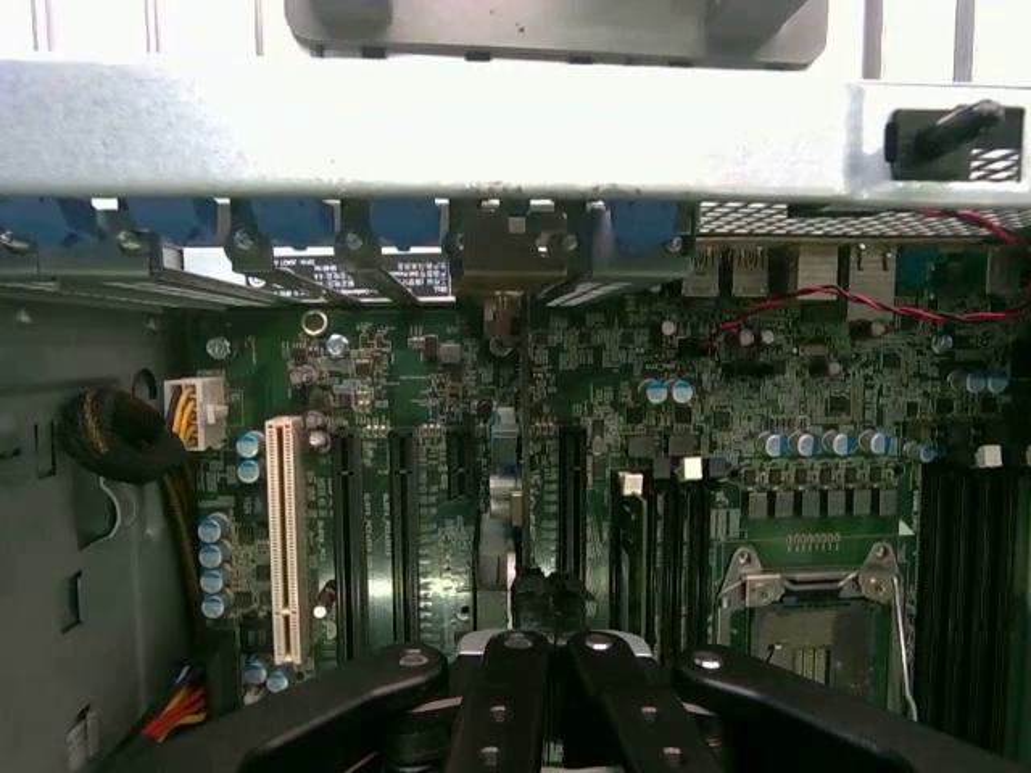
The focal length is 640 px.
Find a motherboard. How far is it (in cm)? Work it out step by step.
Pixel: (711, 479)
Opposite edges: (197, 470), (939, 486)
Apparent span = √((939 - 197)² + (486 - 470)²) = 742 px
Actual span ≈ 27.9 cm
Distance = focal length · actual span / apparent span = 640 · 27.9 / 742 = 24.1 cm
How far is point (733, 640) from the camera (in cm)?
24.3
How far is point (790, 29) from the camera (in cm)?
24.5
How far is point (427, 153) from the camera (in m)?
0.08
